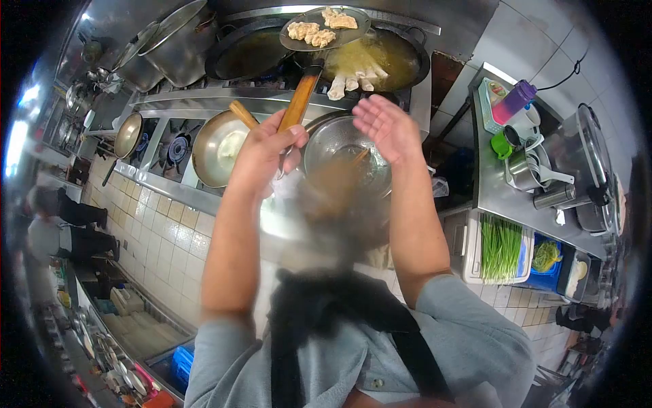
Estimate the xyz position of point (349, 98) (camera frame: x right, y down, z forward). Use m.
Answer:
(0.069, -0.315, 0.564)

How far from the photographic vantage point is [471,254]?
2.350ft

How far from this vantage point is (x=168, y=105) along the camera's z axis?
0.745 m

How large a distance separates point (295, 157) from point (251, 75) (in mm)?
587

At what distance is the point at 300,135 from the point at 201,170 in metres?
0.539

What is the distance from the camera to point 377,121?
391mm

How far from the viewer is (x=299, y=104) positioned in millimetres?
302

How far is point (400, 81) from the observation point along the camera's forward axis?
503 millimetres

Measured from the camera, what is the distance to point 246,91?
25.86 inches

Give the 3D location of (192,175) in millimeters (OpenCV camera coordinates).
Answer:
(-540, -119, 716)

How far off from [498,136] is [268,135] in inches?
33.94

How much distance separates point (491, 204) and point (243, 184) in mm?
764

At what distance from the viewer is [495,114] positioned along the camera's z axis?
58.4 cm

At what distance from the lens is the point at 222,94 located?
670 millimetres

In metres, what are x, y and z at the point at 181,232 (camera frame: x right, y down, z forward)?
(-1.258, 0.244, 1.486)

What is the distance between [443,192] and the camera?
750 millimetres
